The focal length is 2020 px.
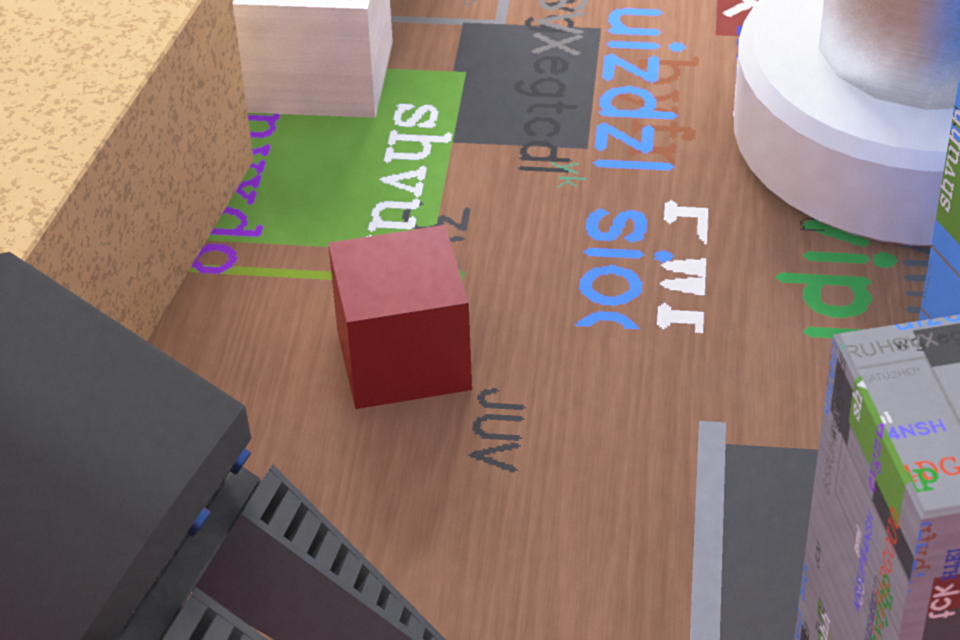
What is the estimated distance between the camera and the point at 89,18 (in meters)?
0.553

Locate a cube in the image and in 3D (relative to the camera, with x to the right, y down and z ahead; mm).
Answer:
(401, 316), at (-20, -1, 524)

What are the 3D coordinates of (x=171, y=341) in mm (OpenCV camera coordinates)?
(-86, 6, 564)

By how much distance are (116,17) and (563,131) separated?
5.86 inches

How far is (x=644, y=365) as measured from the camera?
1.813 feet

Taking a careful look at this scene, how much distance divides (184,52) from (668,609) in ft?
0.661

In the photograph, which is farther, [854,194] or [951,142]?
[854,194]

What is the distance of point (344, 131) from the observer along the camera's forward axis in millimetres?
632

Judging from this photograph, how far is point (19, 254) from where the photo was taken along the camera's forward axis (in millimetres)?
481

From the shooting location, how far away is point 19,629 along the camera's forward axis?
303mm

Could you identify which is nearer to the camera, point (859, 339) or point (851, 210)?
point (859, 339)

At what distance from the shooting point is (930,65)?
56.5 cm

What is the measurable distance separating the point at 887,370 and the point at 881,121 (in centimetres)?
28.4

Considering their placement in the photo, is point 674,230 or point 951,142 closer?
point 951,142

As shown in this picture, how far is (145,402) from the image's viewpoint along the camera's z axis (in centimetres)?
34.0

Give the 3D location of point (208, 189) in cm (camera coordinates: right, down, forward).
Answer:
(-7.9, -3.8, 58.9)

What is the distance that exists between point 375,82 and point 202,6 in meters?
0.086

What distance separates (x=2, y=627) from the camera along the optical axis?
303 millimetres
